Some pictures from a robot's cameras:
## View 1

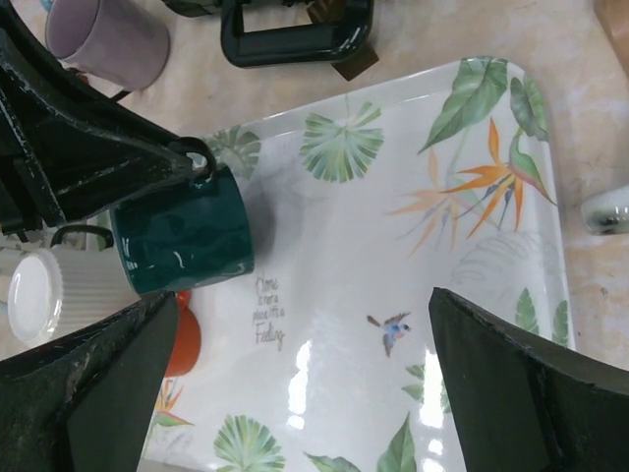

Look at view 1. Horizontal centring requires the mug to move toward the right.
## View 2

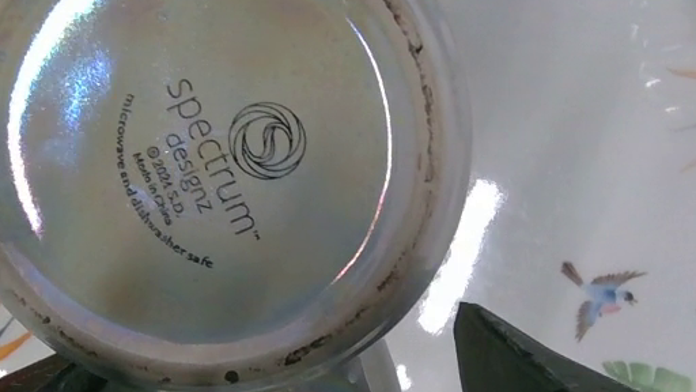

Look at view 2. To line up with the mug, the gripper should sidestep left.
